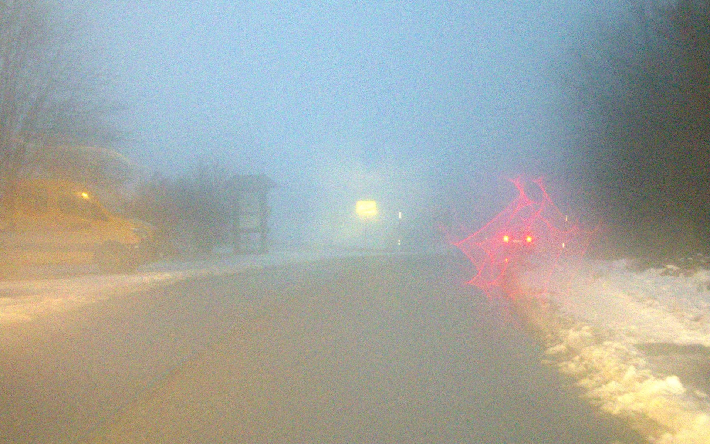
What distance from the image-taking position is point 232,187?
45.3 meters

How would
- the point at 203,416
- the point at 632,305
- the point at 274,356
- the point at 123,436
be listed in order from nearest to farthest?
the point at 123,436, the point at 203,416, the point at 274,356, the point at 632,305

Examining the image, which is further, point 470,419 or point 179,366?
point 179,366

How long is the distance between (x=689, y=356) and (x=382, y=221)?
168 feet

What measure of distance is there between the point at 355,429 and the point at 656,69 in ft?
22.8

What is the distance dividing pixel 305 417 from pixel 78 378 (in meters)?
2.66

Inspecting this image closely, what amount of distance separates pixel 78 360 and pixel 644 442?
19.8 feet

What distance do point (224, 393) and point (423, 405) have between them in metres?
1.60

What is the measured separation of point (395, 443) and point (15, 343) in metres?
6.60

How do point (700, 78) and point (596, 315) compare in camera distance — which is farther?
point (596, 315)

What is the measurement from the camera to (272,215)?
45185mm

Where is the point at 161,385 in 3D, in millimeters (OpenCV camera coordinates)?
(-1603, 1399, 10636)

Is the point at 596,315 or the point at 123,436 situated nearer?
the point at 123,436

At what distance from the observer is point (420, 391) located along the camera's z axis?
10.4 metres

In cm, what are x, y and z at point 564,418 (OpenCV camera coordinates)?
(157, 148, 937)

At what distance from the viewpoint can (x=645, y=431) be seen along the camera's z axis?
8.78 m

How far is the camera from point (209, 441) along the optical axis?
8136 mm

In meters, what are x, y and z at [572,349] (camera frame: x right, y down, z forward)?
(2.32, 1.39, 13.37)

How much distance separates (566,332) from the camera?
14495 mm

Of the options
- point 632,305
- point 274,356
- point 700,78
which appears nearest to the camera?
point 274,356

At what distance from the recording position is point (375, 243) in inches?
2502

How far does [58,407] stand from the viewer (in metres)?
9.36

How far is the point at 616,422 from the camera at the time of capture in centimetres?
920
